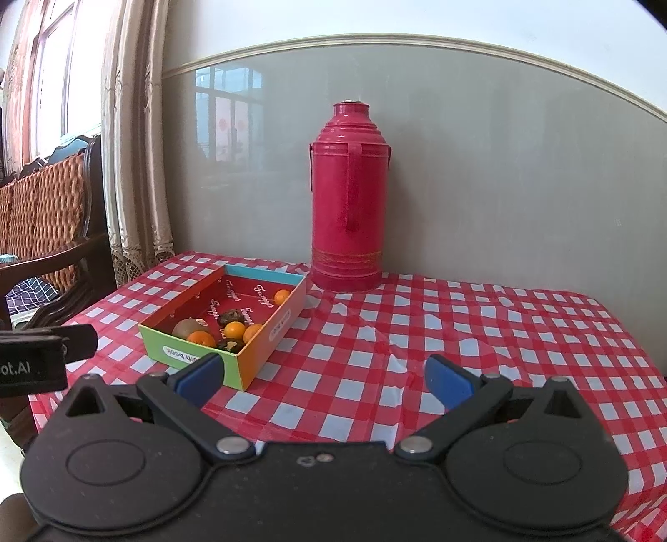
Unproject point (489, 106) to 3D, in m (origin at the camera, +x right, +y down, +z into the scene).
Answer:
(0.346, -0.373, 0.508)

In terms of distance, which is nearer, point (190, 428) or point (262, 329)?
point (190, 428)

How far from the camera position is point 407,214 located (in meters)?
0.651

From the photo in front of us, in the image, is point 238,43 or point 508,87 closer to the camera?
point 508,87

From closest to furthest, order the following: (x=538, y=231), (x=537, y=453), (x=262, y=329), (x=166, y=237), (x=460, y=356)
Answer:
(x=537, y=453) < (x=262, y=329) < (x=460, y=356) < (x=538, y=231) < (x=166, y=237)

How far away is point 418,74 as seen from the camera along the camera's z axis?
526 millimetres

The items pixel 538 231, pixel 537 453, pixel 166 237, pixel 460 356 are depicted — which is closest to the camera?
pixel 537 453

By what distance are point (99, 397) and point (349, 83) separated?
70.0 centimetres

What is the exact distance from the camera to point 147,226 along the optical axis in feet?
2.500

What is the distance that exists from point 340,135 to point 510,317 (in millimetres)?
445

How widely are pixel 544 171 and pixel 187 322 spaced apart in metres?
0.740

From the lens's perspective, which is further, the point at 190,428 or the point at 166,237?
the point at 166,237

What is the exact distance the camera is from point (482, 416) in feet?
0.214

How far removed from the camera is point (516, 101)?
1.582 ft

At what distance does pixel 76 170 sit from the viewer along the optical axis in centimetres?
71.3

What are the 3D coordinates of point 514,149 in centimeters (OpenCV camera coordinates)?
(40.3, -28.4, 52.7)

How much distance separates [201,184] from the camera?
2.511 feet

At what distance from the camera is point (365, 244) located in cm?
56.3

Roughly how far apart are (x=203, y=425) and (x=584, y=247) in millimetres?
810

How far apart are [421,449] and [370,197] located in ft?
1.683

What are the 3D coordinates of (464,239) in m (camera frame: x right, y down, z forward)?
(0.306, -0.097, 0.633)

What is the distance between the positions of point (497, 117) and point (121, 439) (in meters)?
0.725

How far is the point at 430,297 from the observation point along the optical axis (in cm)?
57.4
